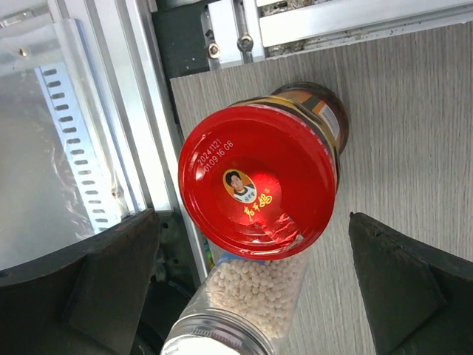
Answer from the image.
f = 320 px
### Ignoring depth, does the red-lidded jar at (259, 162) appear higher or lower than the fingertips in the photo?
higher

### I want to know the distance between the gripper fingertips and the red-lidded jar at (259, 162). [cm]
3.8 cm

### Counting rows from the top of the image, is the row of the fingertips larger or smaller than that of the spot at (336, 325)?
smaller

